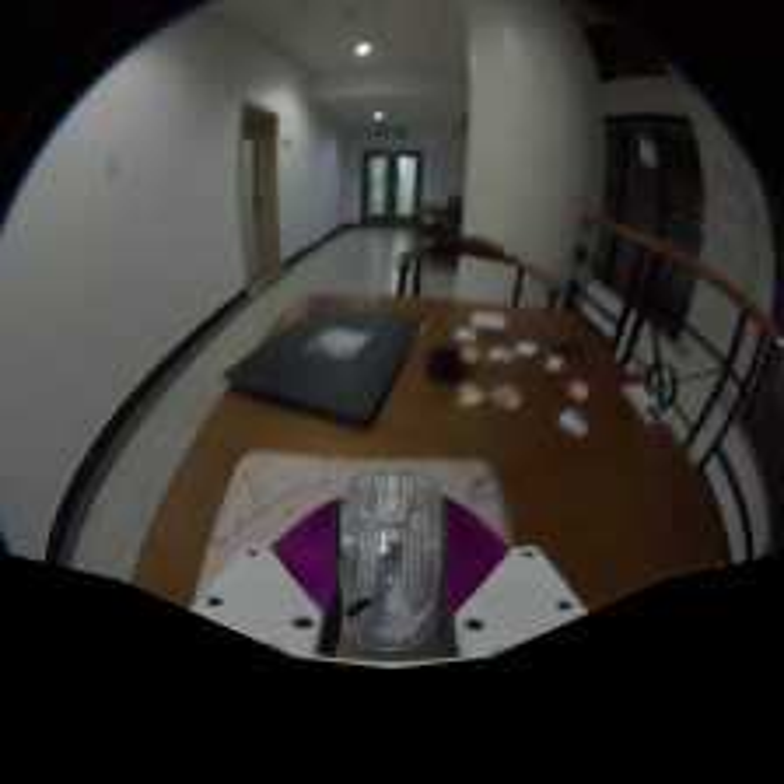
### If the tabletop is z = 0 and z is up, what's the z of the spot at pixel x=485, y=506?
around 0.0 in

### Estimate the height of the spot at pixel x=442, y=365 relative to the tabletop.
around 0.8 in

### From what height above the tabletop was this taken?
around 9.8 in

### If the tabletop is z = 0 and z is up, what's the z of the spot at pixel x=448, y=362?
around 1.0 in

